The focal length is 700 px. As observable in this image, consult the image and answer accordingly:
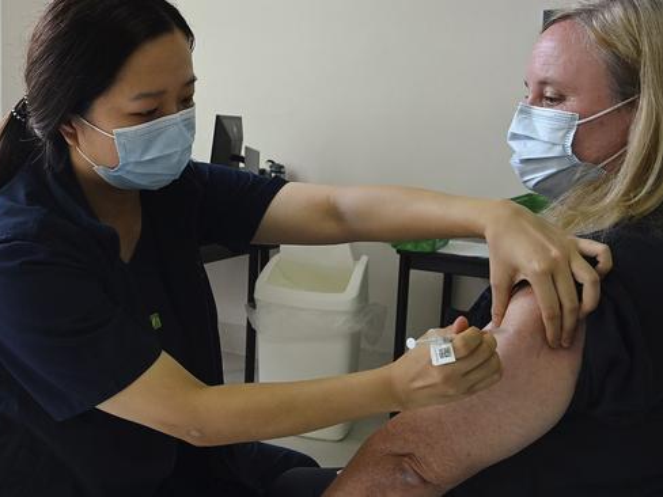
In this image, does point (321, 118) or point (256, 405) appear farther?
point (321, 118)

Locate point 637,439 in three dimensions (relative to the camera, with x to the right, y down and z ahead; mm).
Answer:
(354, 221, 827)

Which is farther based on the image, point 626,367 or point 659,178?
point 659,178

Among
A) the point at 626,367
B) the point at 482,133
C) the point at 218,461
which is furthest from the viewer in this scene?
the point at 482,133

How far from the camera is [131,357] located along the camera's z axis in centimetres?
80

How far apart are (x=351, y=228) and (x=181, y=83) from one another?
1.31 ft

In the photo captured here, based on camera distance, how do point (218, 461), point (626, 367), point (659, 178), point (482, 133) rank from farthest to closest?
point (482, 133) > point (218, 461) > point (659, 178) > point (626, 367)

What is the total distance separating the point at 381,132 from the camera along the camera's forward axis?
322 cm

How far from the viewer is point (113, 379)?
2.61 ft

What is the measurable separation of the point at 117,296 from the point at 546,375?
0.54 m

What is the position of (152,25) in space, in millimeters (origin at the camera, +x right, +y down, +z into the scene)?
(-251, -315, 976)

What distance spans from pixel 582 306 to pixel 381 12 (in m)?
2.63

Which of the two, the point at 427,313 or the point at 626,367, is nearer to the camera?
the point at 626,367

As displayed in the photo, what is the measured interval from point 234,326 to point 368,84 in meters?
1.42

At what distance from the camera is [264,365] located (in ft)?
9.07

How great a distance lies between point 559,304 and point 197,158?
10.2 feet

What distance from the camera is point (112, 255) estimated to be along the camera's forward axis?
0.94 m

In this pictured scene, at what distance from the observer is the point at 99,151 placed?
3.36 feet

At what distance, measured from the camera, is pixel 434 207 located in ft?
3.65

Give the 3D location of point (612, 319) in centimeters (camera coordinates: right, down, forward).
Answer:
(31, 8, 78)

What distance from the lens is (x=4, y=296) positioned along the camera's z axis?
793 mm

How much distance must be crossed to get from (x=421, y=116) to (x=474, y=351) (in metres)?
2.55

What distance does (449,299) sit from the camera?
10.4 feet
